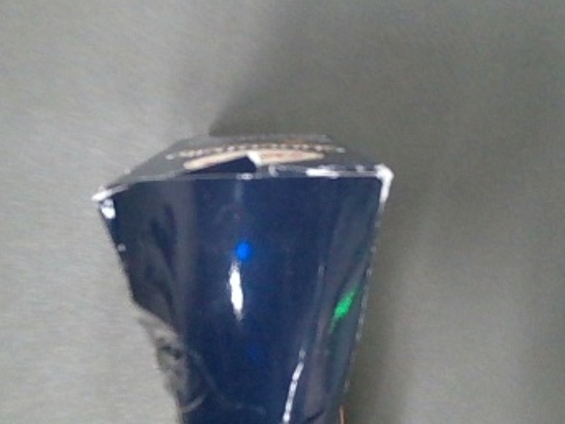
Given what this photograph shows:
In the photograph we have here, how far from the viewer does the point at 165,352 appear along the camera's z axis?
10.8 centimetres

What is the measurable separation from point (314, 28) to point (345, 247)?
13.6 cm

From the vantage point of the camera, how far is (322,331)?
10.6 centimetres

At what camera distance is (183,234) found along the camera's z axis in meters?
0.107

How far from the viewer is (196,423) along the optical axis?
0.102 metres

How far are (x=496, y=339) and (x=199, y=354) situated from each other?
17.7cm

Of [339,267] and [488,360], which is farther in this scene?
[488,360]

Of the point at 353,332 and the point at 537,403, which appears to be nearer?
the point at 353,332

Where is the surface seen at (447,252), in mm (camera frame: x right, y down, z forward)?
(64, 16, 242)

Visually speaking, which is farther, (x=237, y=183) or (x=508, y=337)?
(x=508, y=337)

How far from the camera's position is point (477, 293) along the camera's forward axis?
245 mm

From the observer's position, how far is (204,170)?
11.3 centimetres

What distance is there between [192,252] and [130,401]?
0.520ft

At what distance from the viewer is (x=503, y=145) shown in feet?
0.780

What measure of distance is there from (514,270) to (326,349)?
161 millimetres

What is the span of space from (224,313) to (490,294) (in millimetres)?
170

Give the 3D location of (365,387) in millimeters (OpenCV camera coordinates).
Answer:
(33, 69, 249)

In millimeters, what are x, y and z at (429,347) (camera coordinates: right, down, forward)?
(58, 54, 247)

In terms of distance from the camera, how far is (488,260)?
24.3 cm

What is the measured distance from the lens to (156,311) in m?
0.110

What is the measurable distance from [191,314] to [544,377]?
195 millimetres
